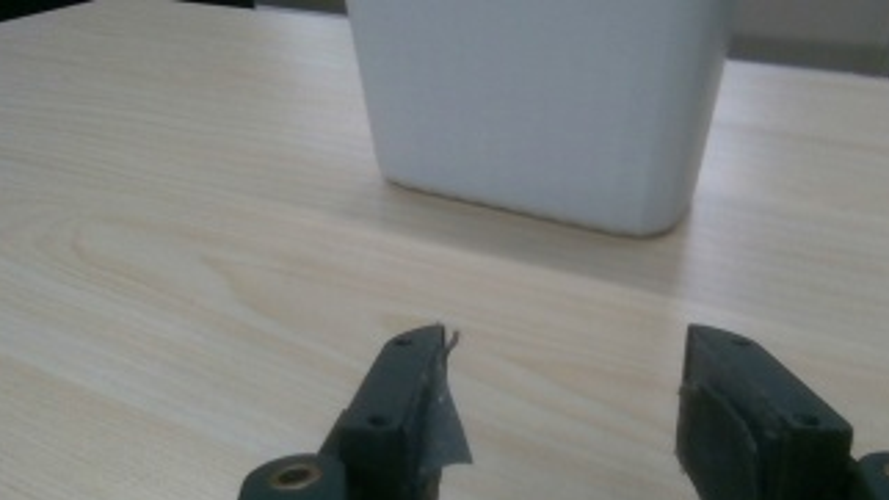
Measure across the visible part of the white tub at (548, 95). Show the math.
Real span ≈ 14.2 cm
Edges: (368, 117), (710, 117)
Span in pixels = 710 − 368 = 342 px
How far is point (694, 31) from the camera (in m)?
0.19
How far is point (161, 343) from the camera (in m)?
0.20
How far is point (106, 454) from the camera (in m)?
0.17
